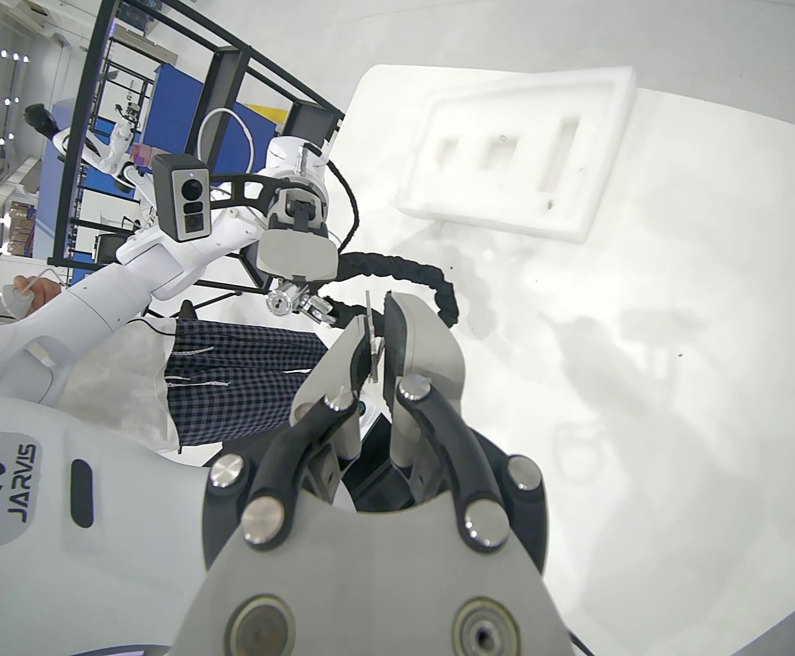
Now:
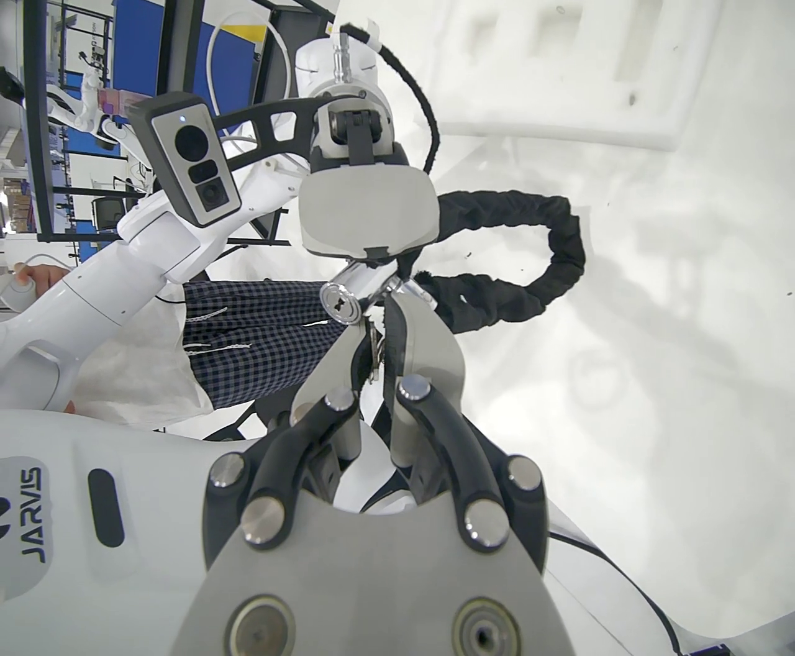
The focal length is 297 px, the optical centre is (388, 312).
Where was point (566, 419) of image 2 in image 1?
hidden
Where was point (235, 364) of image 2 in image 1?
[211, 400]
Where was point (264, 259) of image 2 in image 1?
[254, 308]
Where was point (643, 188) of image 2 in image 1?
[562, 269]
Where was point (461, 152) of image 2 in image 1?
[430, 232]
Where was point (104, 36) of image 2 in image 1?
[141, 94]
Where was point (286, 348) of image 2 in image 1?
[262, 390]
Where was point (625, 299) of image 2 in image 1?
[551, 356]
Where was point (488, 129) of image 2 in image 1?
[449, 217]
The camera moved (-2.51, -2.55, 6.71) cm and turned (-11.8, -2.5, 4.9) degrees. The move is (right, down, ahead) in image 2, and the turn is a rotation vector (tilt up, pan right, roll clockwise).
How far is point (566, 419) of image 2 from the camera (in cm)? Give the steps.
Same point in image 1: hidden, so can't triangulate
Depth ≈ 36.2 cm
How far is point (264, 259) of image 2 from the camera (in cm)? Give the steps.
Same point in image 1: (254, 308)
Lens distortion: small
With the camera's turn undone = (254, 308) rotated by (11.8, 2.5, -4.9) degrees = (264, 258)
Disparity in y = 258 - 259 = -1 px, too small to triangulate
Depth ≈ 201.8 cm
